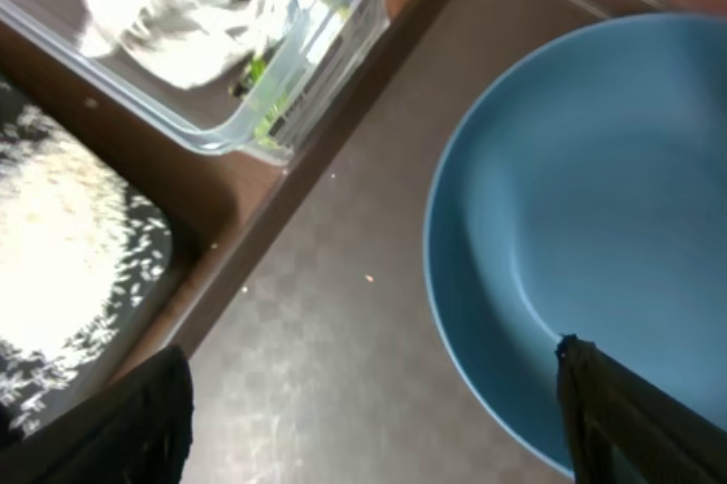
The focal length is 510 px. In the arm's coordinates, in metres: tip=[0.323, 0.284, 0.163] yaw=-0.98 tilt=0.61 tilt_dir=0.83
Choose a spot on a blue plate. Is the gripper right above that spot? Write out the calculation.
Blue plate: at (647, 219)
Going straight down, the gripper lands at: (418, 322)
Offset right in the picture ~ 0.115 m
Offset up in the picture ~ 0.052 m
Picture right, in the arm's axes = (cos(yaw), sin(yaw)) = (cos(-0.98), sin(-0.98)) = (0.557, -0.830)
Picture up, in the arm's axes = (-sin(yaw), cos(yaw)) = (0.830, 0.557)
Move = offset right * picture right + offset up * picture up = 0.115 * (0.557, -0.830) + 0.052 * (0.830, 0.557) = (0.107, -0.066) m
New position = tip + move = (0.323, 0.284) + (0.107, -0.066) = (0.430, 0.218) m
Distance to move = sqrt(0.107**2 + (-0.066)**2) = 0.126 m
Lined up (within 0.02 m)? 0.126 >= 0.02, so no
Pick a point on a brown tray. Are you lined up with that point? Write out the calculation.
Brown tray: at (323, 292)
Going straight down, the gripper lands at: (418, 322)
Offset right in the picture ~ -0.052 m
Offset up in the picture ~ 0.014 m
Picture right, in the arm's axes = (cos(yaw), sin(yaw)) = (cos(-0.98), sin(-0.98)) = (0.557, -0.830)
Picture up, in the arm's axes = (-sin(yaw), cos(yaw)) = (0.830, 0.557)
Move = offset right * picture right + offset up * picture up = -0.052 * (0.557, -0.830) + 0.014 * (0.830, 0.557) = (-0.017, 0.051) m
New position = tip + move = (0.323, 0.284) + (-0.017, 0.051) = (0.306, 0.335) m
Distance to move = sqrt((-0.017)**2 + 0.051**2) = 0.054 m
Lined up (within 0.02 m)? 0.054 >= 0.02, so no
